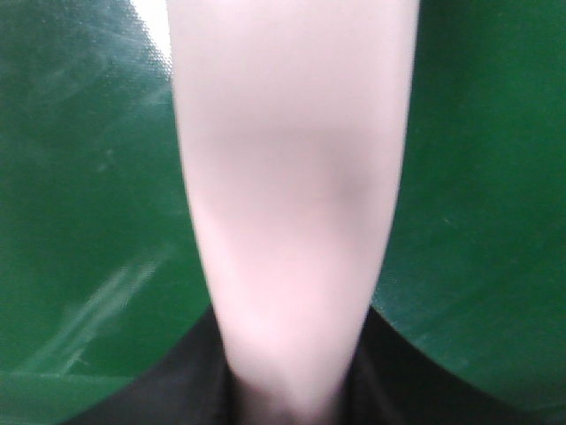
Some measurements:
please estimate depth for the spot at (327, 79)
7.2 centimeters

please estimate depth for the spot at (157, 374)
7.2 centimeters

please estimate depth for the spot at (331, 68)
7.1 centimeters

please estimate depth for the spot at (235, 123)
7.4 centimeters

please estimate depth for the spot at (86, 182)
17.5 centimeters

